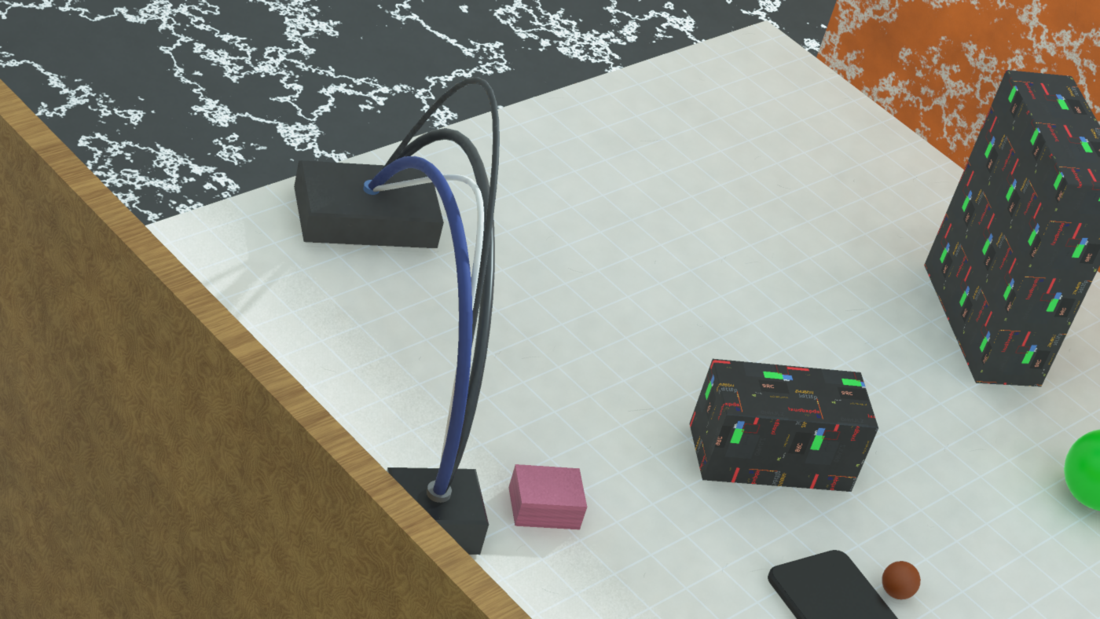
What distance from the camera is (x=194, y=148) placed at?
9.791 feet

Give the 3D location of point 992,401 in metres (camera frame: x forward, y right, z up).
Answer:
(1.923, 0.376, -0.078)

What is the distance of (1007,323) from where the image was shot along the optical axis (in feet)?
6.215

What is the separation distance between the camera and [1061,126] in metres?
1.865

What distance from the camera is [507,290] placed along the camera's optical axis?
6.212ft

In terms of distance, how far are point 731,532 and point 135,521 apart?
0.492 m

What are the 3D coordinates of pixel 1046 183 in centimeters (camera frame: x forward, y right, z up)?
(183.5, 40.2, 10.2)

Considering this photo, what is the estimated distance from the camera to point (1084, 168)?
1823 mm

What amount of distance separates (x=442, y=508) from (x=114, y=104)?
1536 millimetres

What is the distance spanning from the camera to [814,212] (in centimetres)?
207.8

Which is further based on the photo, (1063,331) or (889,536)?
(1063,331)

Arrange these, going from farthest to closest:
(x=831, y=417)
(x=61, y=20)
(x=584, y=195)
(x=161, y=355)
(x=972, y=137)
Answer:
(x=61, y=20) > (x=972, y=137) > (x=584, y=195) > (x=831, y=417) > (x=161, y=355)

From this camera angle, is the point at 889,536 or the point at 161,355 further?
the point at 889,536

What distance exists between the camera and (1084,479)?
1.810 metres

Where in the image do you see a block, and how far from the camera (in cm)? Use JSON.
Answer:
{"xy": [547, 496], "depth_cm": 167.9}

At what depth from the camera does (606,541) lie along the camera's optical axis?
1693mm

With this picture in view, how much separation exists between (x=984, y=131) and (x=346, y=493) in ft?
2.903

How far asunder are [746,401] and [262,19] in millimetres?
1685
